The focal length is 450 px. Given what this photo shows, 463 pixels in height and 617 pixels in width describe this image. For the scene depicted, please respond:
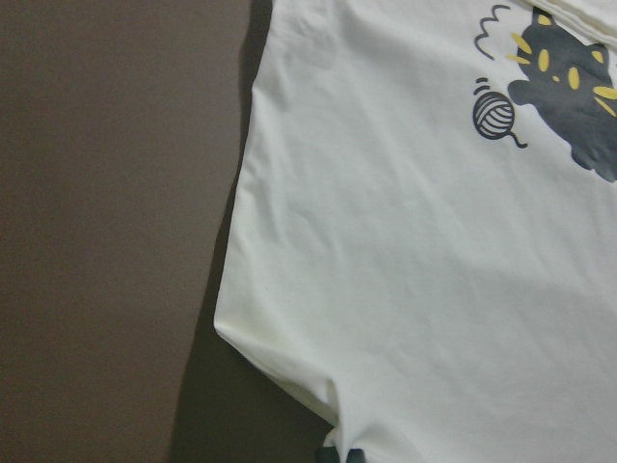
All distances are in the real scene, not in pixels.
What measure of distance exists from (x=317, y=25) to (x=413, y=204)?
0.385ft

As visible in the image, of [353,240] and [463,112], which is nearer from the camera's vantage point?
[353,240]

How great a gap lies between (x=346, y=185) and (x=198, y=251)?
0.291 ft

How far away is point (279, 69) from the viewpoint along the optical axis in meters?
0.24

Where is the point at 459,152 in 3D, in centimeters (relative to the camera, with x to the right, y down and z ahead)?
(9.4, -5.1, 28.2)

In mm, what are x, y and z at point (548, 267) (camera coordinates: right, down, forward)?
(156, 22, 293)

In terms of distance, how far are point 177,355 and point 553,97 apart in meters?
0.30

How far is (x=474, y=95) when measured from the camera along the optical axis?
11.51 inches

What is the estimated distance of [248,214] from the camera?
0.742 feet

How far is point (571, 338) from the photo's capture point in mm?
290

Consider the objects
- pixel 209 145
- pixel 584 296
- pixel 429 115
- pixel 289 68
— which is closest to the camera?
pixel 209 145

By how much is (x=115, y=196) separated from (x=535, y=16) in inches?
12.54

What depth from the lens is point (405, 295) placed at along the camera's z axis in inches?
9.88

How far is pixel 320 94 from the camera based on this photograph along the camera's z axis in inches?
9.93

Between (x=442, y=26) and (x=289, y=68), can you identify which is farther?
(x=442, y=26)

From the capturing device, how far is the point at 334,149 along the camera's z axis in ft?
0.82

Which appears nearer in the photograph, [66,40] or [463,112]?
[66,40]

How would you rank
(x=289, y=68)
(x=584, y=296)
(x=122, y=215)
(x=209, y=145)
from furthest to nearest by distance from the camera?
(x=584, y=296)
(x=289, y=68)
(x=209, y=145)
(x=122, y=215)

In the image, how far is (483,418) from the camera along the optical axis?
0.838 feet

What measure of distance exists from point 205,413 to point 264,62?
18.0 cm

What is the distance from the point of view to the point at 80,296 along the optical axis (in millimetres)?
193

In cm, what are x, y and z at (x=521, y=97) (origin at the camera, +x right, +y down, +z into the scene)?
(14.6, -9.4, 30.8)

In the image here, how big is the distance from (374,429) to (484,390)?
10.6 centimetres
